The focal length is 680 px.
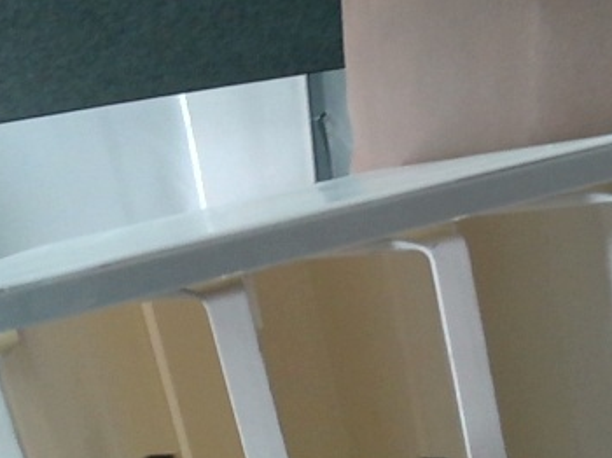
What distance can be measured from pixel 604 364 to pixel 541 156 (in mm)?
102

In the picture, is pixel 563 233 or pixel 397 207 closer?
pixel 397 207

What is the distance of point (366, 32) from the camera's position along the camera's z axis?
0.55 m

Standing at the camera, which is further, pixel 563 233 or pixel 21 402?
pixel 563 233

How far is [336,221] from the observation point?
0.19 metres

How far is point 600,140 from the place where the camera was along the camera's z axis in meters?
0.20

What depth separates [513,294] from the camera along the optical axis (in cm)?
28.1

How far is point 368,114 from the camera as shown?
1.962 ft

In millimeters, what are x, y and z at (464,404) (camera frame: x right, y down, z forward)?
(49, 54, 204)

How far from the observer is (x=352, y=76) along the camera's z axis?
61.8 centimetres

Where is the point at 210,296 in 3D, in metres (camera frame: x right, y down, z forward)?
(-0.026, 0.019, 0.188)

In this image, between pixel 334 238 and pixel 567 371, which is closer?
pixel 334 238

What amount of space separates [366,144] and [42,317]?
1.531ft

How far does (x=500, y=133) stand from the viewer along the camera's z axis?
14.08 inches

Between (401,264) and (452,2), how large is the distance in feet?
0.74

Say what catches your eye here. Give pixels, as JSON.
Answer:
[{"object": "drawer fronts", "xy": [352, 408]}]

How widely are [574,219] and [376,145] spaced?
0.35 meters

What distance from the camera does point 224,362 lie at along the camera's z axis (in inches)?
7.49
